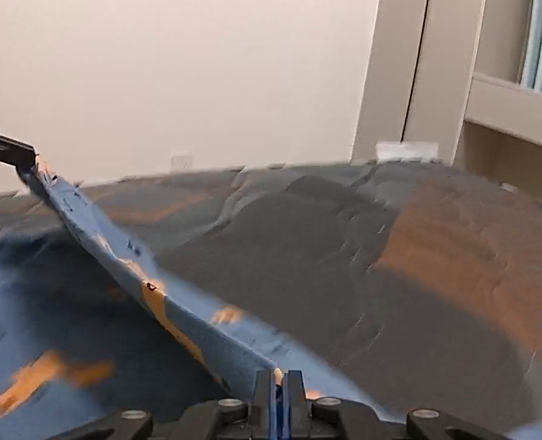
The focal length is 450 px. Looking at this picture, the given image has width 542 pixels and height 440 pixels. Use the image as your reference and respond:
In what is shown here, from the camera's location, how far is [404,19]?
6.185ft

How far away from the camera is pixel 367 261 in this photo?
0.541 meters

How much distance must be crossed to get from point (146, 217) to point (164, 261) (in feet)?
0.397

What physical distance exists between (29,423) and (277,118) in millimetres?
1747

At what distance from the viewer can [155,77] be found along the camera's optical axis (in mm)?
1491

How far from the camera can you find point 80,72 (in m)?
1.327

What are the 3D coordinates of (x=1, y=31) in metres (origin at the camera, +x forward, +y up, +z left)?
(1.120, 0.615, 0.826)

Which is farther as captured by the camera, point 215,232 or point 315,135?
point 315,135

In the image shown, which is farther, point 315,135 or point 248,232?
point 315,135

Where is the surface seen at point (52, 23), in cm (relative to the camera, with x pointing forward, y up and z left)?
(120.9, 64.9, 68.6)

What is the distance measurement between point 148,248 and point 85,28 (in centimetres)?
113.8

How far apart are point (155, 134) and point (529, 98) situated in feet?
4.739

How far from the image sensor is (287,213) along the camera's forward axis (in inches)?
25.84

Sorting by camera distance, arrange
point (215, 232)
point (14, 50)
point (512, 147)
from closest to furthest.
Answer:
point (215, 232) < point (14, 50) < point (512, 147)

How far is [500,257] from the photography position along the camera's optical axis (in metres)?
0.636

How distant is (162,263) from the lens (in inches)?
18.15

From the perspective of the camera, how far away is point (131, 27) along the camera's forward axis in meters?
1.371

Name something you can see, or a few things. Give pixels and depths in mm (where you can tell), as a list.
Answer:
- pants (127,267)
- mattress (482,290): 512 mm
